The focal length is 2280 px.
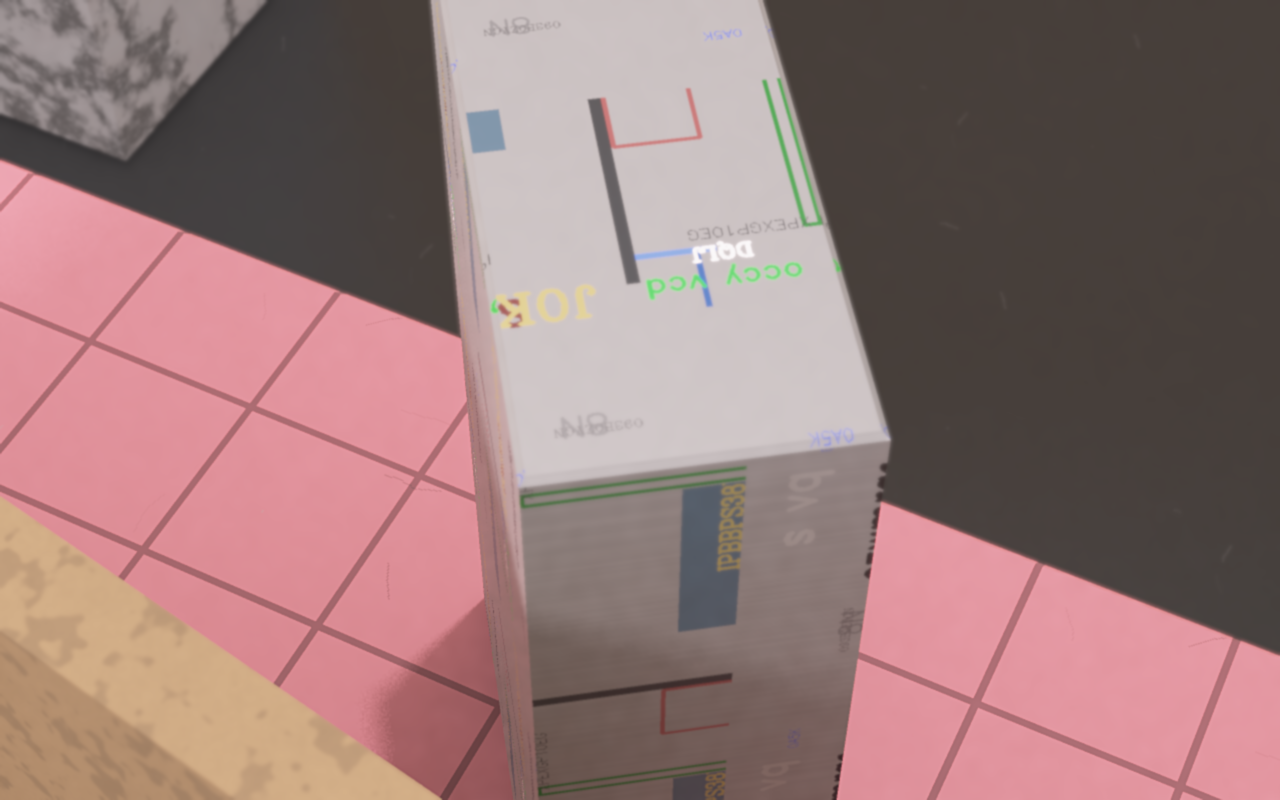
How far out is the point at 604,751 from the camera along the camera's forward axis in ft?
0.884

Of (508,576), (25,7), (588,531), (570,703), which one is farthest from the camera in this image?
(25,7)

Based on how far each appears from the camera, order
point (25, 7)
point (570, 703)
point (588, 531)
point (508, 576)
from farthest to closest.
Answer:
point (25, 7) > point (508, 576) > point (570, 703) > point (588, 531)

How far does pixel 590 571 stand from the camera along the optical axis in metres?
0.239

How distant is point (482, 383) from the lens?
28.8cm

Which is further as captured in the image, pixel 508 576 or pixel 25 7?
pixel 25 7

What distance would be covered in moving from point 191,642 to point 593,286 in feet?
0.196

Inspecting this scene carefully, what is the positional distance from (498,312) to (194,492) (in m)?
0.203

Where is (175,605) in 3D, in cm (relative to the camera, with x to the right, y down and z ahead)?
(-8.4, 3.7, 41.2)

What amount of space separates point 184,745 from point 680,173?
0.286ft

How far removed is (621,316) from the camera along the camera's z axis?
23.9 cm

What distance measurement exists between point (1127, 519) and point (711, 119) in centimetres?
119.6

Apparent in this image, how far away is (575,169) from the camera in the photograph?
0.252m

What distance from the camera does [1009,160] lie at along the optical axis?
1602 mm

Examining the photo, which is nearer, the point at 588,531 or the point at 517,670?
the point at 588,531

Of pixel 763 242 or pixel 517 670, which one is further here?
pixel 517 670

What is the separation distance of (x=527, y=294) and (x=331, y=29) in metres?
1.482

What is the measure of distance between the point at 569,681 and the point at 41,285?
23.9 cm

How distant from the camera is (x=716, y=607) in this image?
0.816ft

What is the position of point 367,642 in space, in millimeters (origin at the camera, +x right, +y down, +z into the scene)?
(-49, 43, 407)

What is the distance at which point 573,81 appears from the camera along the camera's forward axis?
260 mm

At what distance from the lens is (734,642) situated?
0.255 metres

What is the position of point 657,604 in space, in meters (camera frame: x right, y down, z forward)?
(0.002, 0.022, 0.246)
